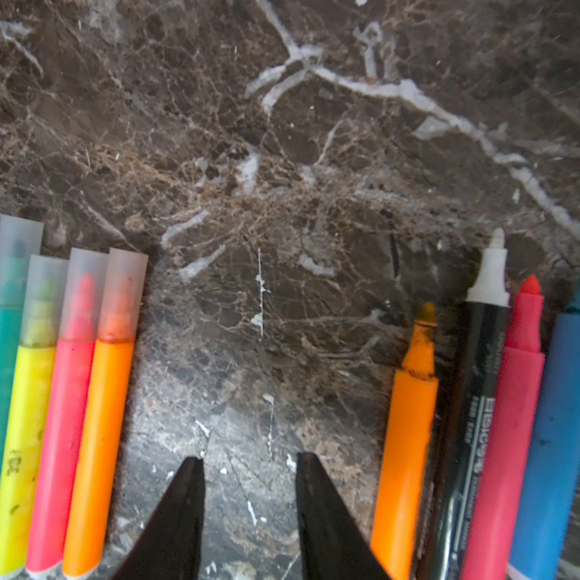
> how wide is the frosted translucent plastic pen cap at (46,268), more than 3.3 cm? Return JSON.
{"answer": false}
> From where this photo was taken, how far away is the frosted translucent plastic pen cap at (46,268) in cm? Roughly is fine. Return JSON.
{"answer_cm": 13}
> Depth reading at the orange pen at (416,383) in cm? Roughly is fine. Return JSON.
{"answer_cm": 12}
